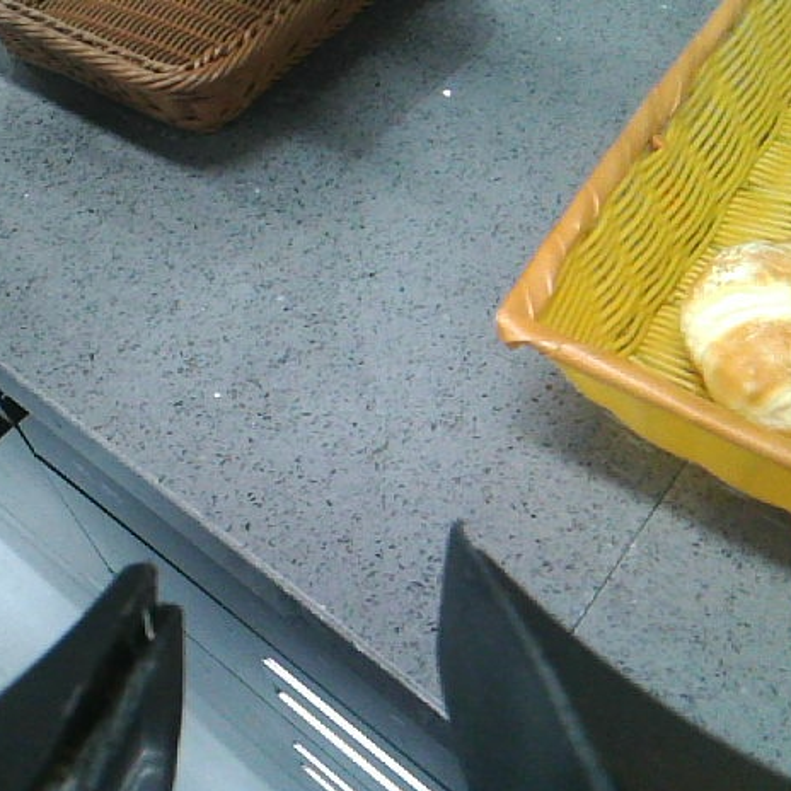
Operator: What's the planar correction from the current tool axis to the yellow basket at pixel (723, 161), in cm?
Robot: Shift 20.3 cm right and 3.1 cm up.
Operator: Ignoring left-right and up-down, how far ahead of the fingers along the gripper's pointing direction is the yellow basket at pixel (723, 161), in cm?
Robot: About 32.1 cm.
